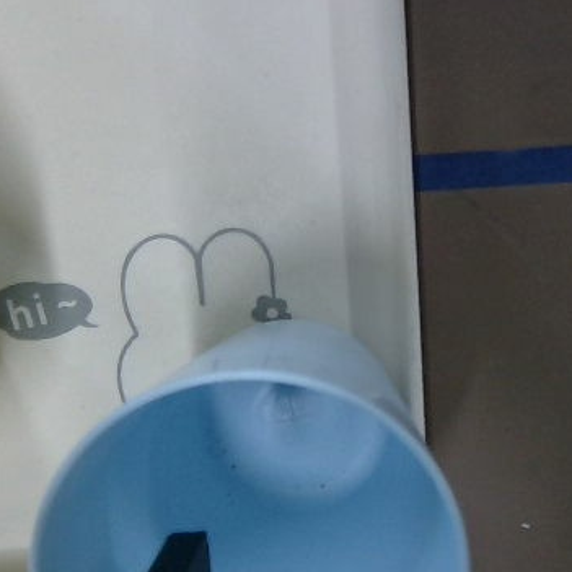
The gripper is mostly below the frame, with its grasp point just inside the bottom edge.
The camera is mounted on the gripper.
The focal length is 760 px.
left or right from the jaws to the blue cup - left
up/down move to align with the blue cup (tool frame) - up by 2 mm
